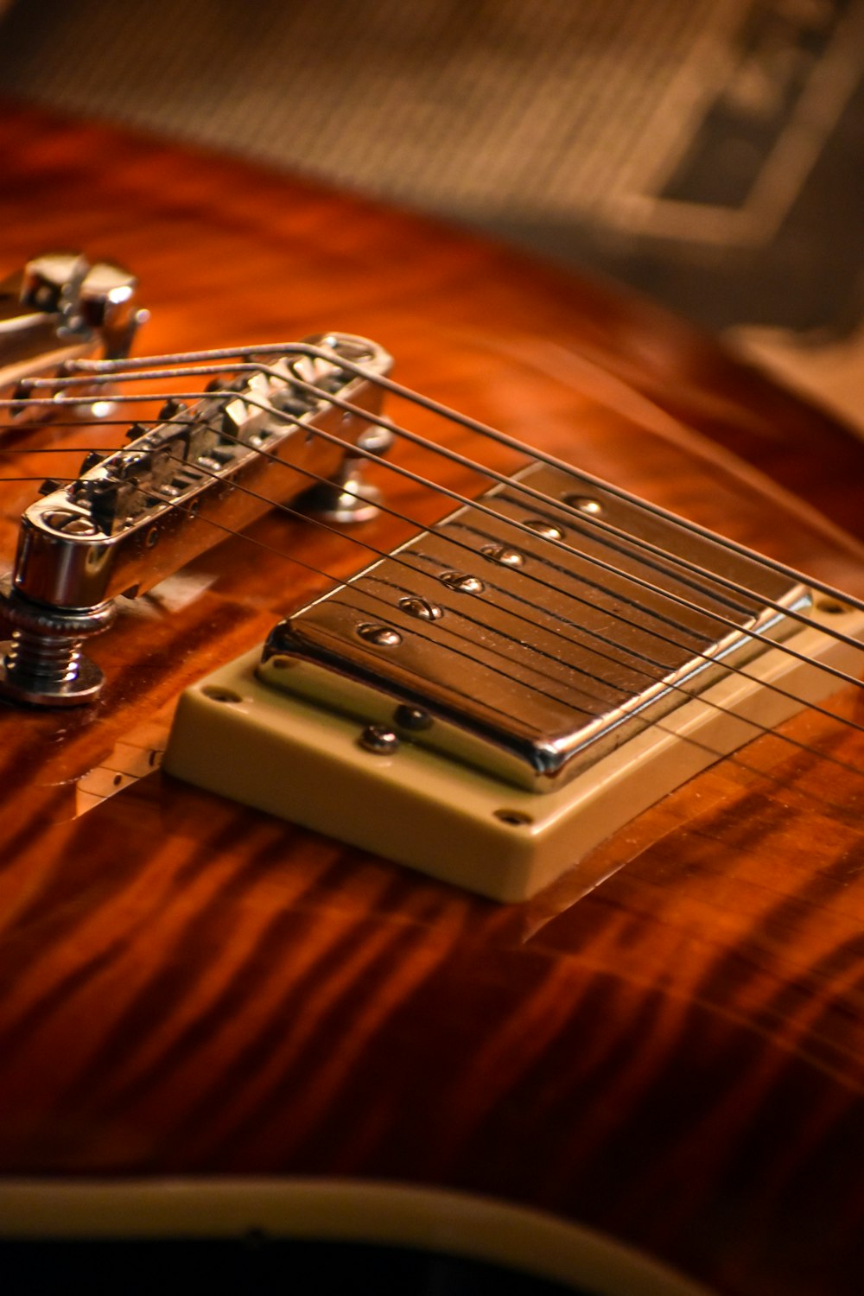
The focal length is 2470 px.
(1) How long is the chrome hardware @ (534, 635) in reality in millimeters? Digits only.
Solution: 66
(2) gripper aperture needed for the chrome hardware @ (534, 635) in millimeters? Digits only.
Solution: 38
